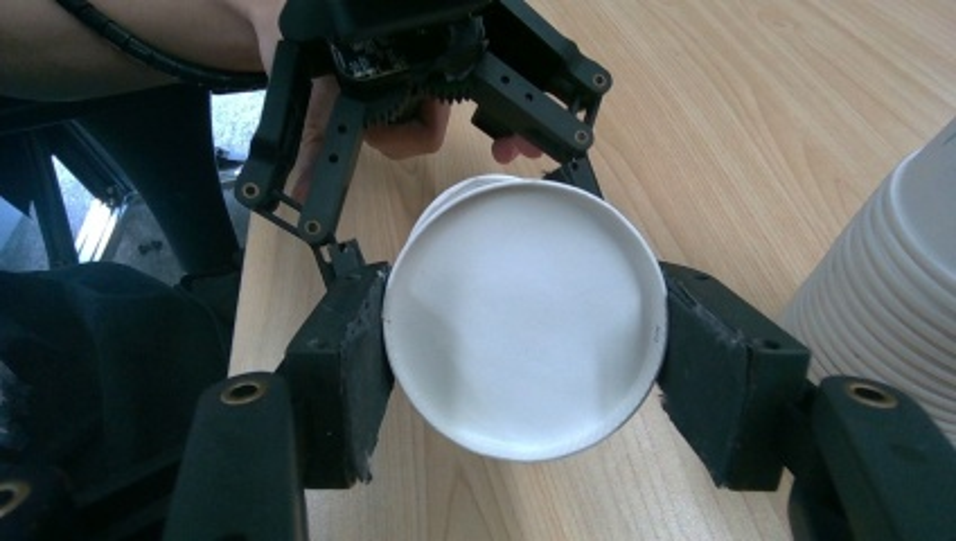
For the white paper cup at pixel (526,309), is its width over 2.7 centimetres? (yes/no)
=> Yes.
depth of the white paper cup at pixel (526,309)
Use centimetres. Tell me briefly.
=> 9.1 centimetres.
